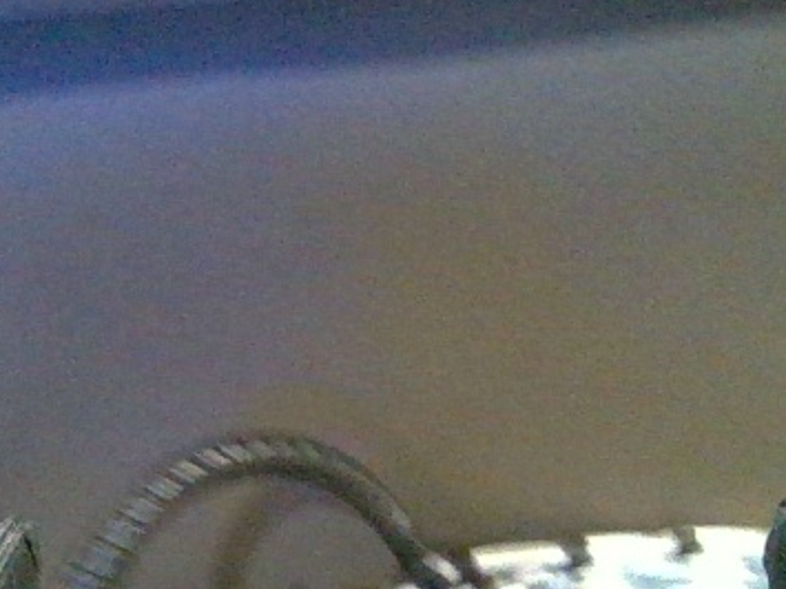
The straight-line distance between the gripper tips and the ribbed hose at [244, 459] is 13.2cm.
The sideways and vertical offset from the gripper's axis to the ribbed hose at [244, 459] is 2.5cm to the left and 7.4cm down.
